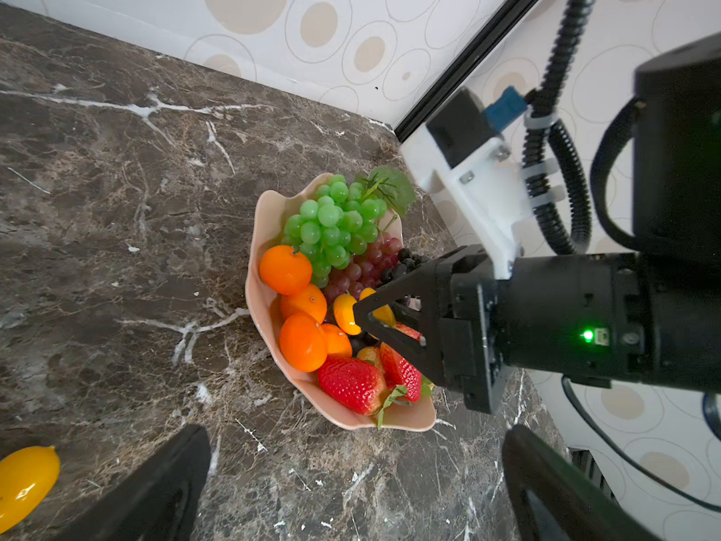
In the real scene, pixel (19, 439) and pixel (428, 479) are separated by 33 cm, point to point.
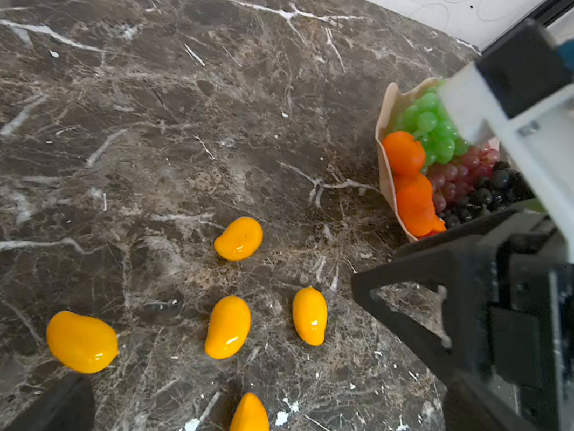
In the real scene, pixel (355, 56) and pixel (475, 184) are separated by 22 cm, point to point.
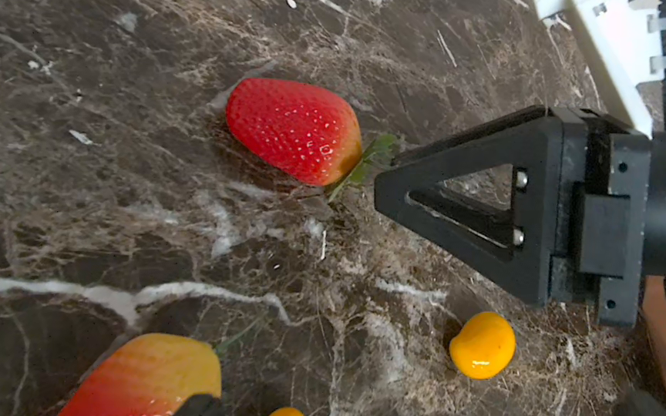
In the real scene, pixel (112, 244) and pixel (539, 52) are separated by 35 cm, point to point.
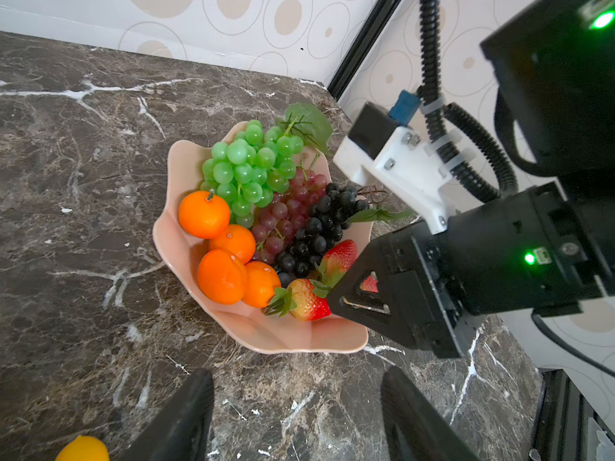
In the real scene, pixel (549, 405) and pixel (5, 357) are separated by 68 cm, point to point.
